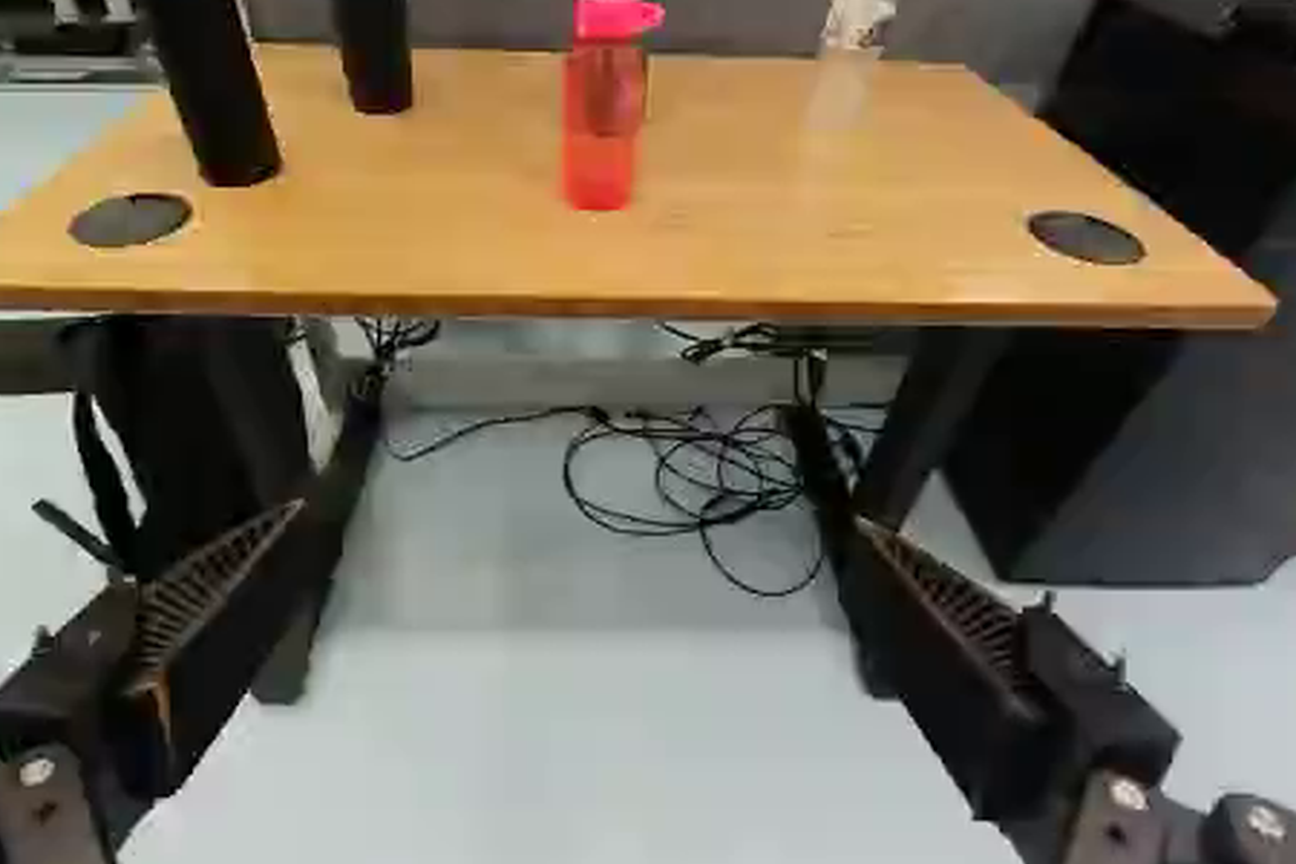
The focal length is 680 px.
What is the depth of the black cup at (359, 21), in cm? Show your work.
Actual span ≈ 7.3 cm
Edges: (334, 23), (406, 18)
Span in the image = √((406 − 334)² + (23 − 18)²) = 72 px
Distance from the camera = focal length × actual span / span in the image = 680 × 7.3 / 72 = 68.9 cm
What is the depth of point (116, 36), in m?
2.676
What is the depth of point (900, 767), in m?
0.897
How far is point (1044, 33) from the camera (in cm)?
98.4
